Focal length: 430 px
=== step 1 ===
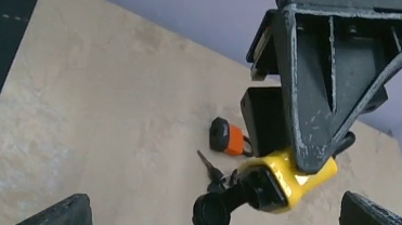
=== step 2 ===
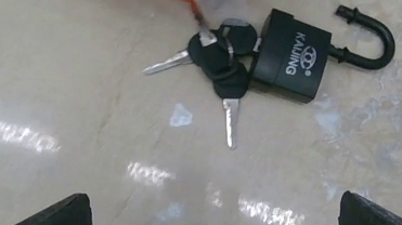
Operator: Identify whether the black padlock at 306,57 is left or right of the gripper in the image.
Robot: right
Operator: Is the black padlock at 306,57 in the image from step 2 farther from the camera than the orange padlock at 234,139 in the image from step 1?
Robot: no
